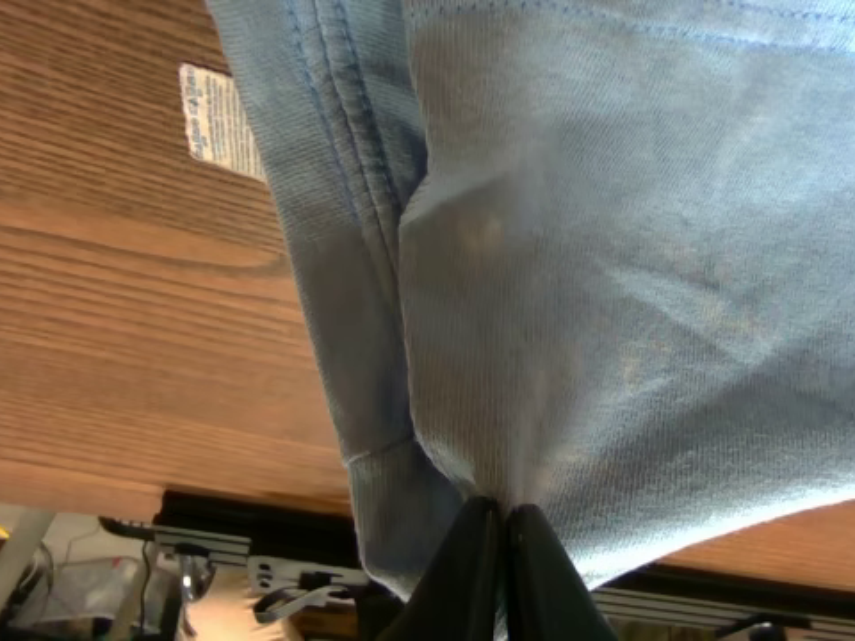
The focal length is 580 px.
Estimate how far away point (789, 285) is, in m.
0.159
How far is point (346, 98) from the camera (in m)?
0.130
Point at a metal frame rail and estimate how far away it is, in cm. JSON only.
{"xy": [237, 543], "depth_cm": 31.6}
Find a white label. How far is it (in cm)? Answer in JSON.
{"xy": [211, 116], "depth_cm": 14.4}
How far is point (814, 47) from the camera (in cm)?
12.6
